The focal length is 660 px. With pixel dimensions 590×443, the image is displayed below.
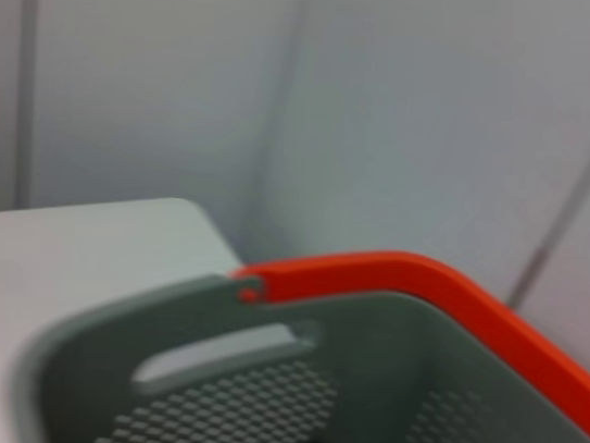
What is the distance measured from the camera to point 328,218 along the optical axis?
642 millimetres

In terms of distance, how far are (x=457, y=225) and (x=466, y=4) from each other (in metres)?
0.15

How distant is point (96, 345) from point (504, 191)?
0.28 metres

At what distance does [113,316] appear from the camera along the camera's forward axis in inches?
11.44

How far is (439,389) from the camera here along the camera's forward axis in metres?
0.40

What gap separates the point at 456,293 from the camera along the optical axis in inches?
14.95

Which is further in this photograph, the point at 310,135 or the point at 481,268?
the point at 310,135

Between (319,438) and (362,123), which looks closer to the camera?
(319,438)

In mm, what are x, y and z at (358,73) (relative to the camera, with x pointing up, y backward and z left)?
(132, -591, -56)

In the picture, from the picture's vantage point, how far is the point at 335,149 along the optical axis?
629mm

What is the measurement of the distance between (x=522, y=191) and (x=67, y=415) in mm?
298

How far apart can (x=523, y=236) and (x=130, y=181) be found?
0.48 m

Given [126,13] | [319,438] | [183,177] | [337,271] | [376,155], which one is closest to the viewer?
[337,271]

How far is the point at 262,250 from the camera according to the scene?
78.0cm

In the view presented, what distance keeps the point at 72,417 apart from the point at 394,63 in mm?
370

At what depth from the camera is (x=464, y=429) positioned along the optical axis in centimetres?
39.0

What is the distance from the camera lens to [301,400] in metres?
0.41

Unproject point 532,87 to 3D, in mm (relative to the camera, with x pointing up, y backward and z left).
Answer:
(83, -416, -148)

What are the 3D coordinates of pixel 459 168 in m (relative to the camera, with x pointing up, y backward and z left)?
(0.038, -0.476, -0.118)

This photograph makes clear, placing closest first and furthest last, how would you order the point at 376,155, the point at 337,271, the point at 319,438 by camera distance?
the point at 337,271 < the point at 319,438 < the point at 376,155

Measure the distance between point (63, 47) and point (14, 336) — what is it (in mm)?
304

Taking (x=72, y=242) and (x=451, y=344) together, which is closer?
(x=451, y=344)

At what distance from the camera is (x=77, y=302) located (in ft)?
1.85
